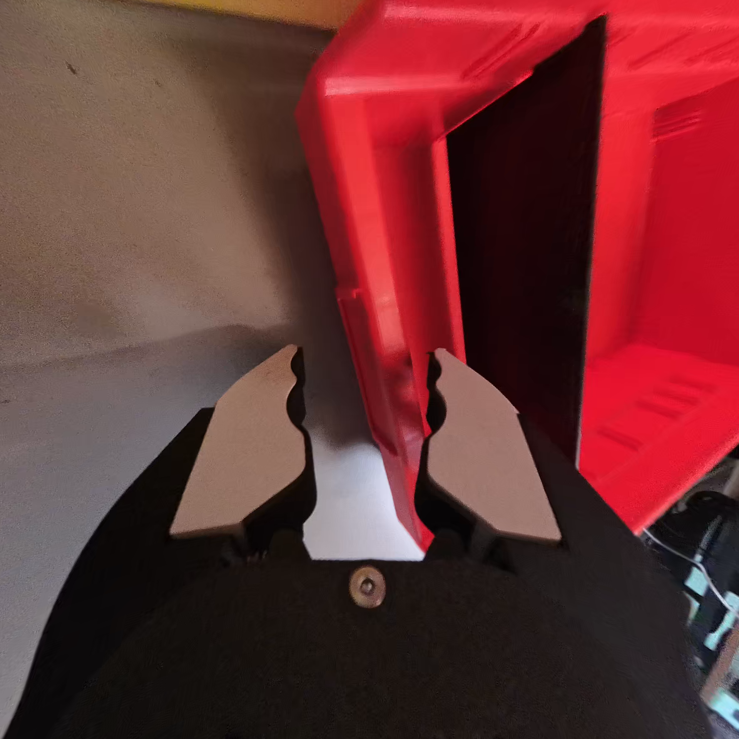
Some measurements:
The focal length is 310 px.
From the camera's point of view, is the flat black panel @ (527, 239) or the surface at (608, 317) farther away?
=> surface at (608, 317)
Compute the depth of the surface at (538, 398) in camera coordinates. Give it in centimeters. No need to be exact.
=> 15
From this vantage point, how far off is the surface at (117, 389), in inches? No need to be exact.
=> 5
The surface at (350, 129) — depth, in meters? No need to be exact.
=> 0.09
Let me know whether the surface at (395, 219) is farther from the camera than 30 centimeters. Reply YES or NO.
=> NO
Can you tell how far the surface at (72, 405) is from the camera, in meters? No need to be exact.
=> 0.13
